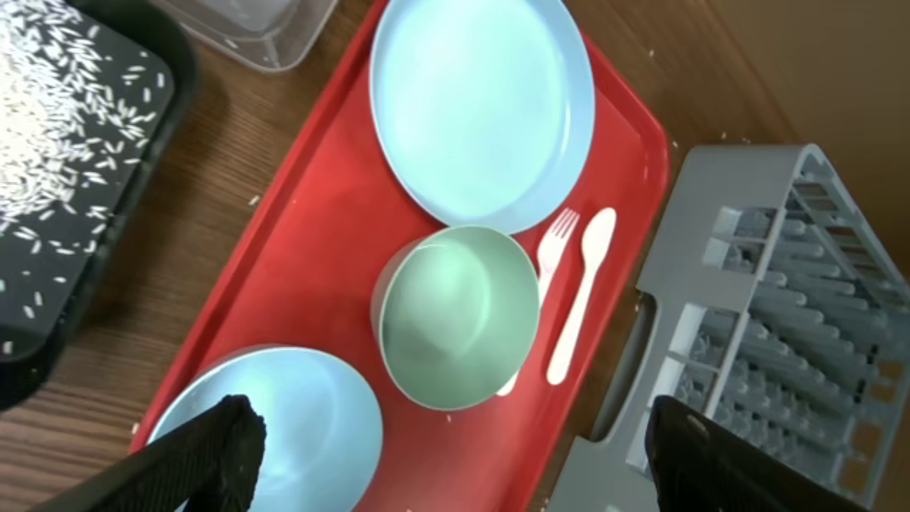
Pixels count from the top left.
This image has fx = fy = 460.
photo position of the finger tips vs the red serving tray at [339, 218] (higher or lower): Lower
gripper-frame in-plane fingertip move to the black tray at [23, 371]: Left: 0.199 m, down: 0.068 m
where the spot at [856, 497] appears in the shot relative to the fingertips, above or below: Below
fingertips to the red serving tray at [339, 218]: 0.216 m
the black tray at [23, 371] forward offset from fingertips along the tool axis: 0.094 m
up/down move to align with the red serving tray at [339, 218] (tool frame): Down: 0.033 m
